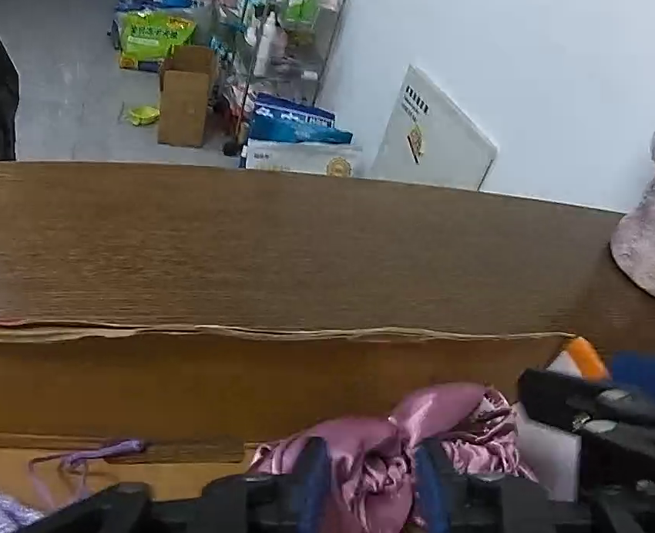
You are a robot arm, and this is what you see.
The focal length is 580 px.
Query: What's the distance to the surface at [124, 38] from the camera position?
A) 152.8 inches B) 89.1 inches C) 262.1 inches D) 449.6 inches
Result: B
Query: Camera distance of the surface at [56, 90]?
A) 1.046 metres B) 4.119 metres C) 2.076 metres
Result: C
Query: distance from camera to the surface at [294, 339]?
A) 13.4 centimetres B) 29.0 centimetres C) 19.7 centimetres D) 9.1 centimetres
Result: C
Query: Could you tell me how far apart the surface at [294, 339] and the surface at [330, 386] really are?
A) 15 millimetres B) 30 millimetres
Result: B
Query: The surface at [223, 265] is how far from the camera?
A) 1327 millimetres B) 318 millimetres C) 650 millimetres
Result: B
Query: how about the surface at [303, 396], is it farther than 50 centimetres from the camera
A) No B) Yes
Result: A
